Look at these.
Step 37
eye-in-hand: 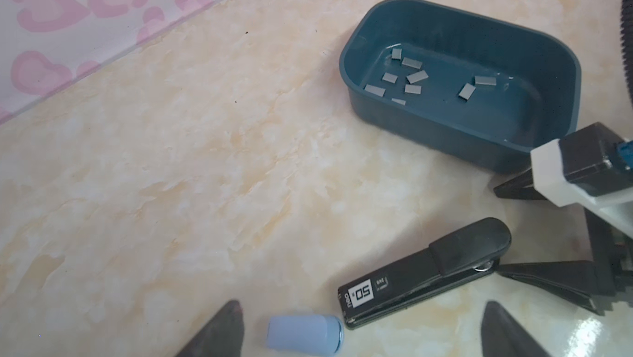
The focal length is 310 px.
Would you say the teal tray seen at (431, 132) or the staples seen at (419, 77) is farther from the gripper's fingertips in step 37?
The staples
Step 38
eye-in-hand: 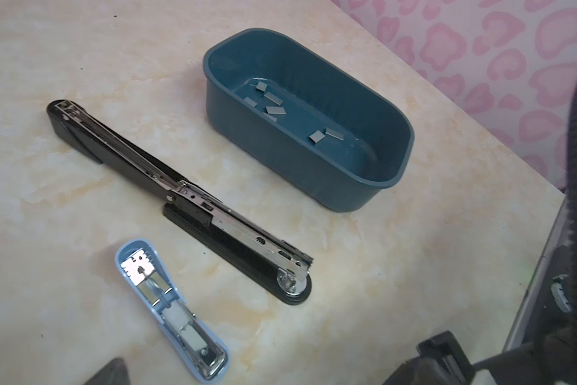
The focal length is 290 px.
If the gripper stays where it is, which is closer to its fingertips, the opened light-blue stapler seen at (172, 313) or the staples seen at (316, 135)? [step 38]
The opened light-blue stapler
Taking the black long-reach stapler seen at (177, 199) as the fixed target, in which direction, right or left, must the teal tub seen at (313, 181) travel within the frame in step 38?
Left
